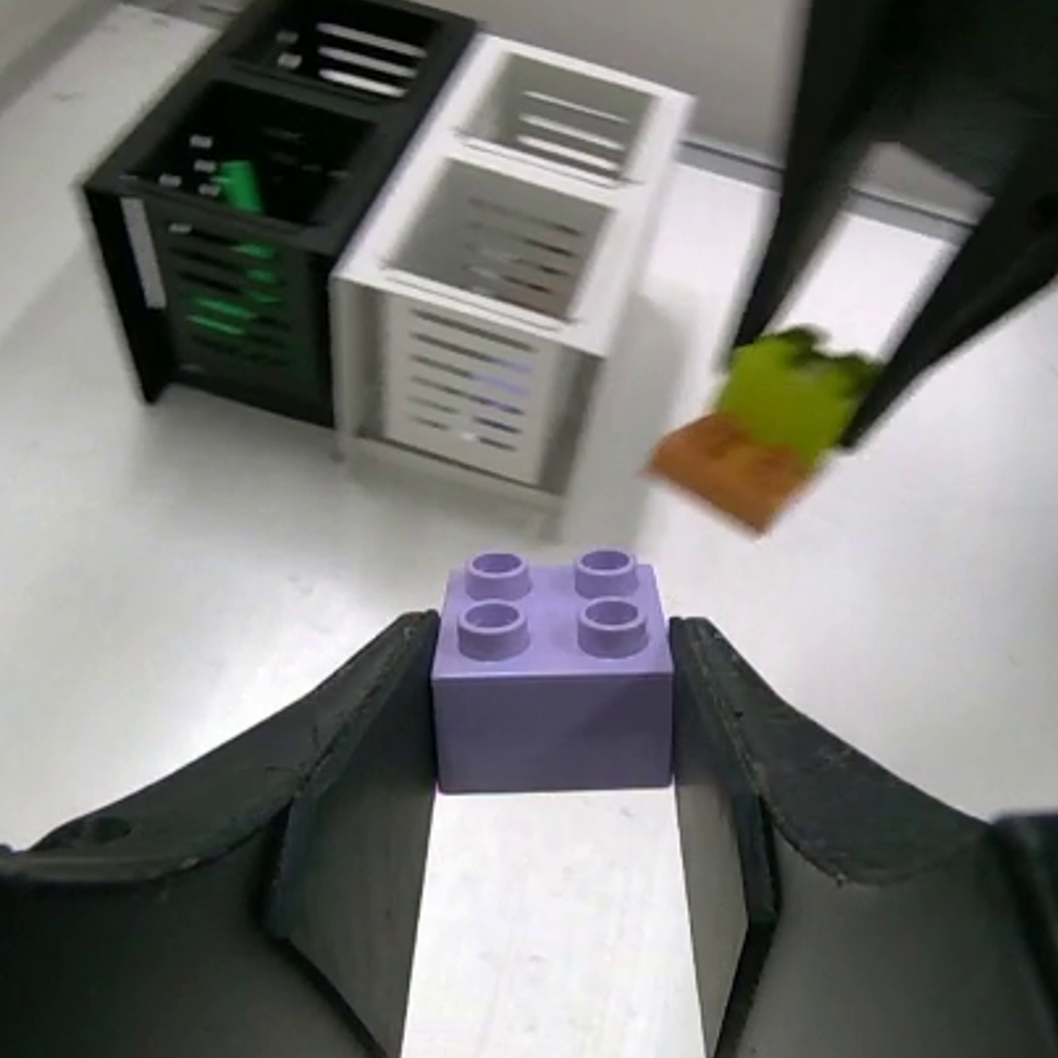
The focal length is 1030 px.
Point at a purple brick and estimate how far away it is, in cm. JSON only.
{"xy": [552, 662], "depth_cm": 13.3}
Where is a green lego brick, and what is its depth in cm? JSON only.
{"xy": [791, 395], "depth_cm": 25.1}
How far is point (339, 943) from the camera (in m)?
0.090
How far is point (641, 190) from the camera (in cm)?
44.7
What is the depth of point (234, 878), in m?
0.066
